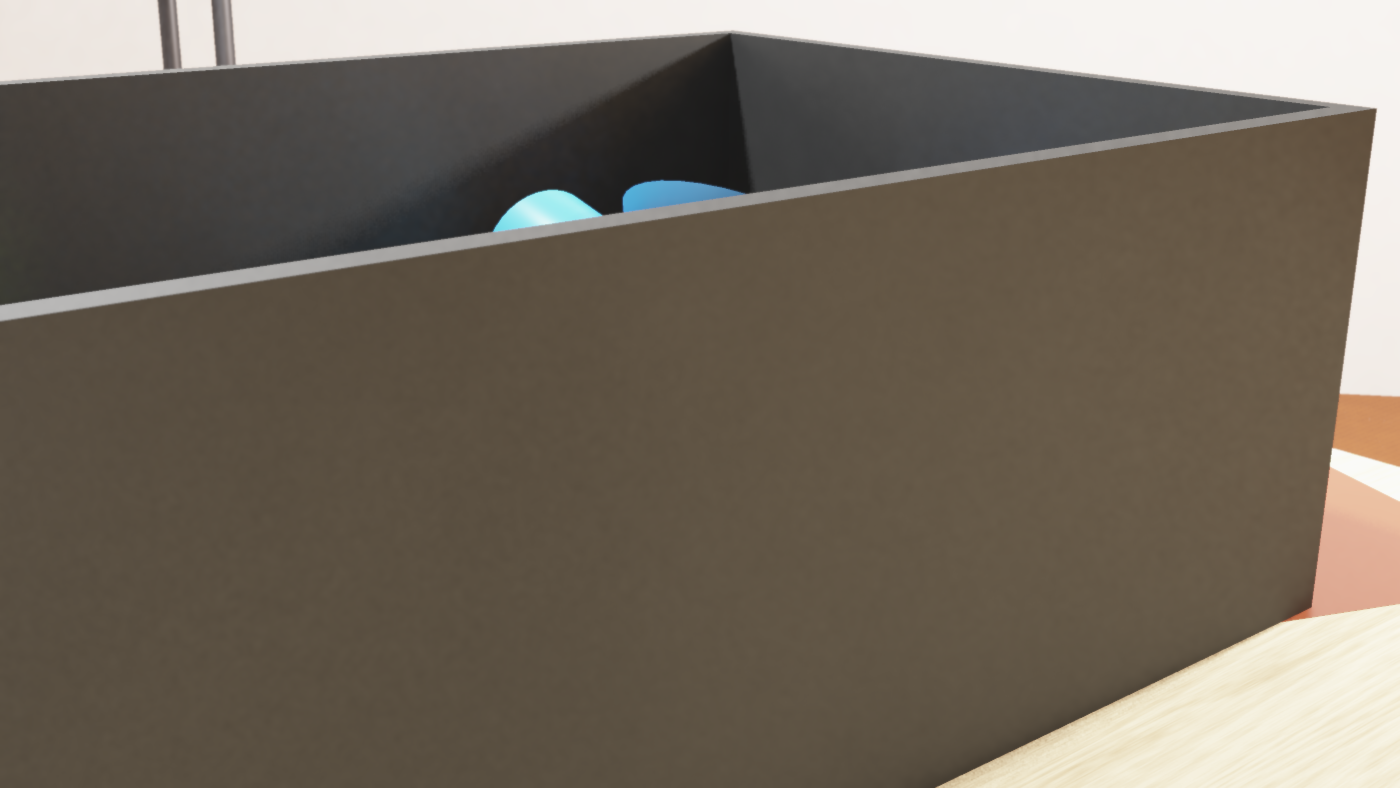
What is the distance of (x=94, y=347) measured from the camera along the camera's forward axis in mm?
356

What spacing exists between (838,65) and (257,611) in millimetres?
566

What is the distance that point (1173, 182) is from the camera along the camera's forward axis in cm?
59.1

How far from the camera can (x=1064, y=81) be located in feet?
2.526

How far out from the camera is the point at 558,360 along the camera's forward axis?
0.436 meters

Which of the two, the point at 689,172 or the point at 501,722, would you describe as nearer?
the point at 501,722

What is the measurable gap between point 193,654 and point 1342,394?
13.169 ft

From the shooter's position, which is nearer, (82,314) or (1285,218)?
(82,314)

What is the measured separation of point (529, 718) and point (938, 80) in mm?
475

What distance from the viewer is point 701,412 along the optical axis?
47.3 centimetres

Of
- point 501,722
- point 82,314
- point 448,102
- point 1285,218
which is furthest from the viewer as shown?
point 448,102

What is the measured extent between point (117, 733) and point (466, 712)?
9.6 cm

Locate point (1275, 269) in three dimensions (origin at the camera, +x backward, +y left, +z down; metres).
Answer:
(-0.649, -0.225, -0.049)

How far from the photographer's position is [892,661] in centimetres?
55.5

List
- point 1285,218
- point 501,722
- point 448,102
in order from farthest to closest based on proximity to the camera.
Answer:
point 448,102, point 1285,218, point 501,722

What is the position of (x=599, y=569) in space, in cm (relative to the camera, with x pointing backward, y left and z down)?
(-46.3, 2.8, 4.9)

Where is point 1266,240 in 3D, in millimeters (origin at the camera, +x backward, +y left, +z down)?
(-639, -218, -59)

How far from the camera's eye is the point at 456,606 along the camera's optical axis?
1.424ft

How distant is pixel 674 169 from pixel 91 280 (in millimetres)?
335

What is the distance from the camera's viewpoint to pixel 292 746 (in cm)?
41.2

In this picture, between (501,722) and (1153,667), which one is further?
(1153,667)

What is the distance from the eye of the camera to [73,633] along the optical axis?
368mm

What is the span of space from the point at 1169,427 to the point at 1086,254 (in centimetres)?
9.5
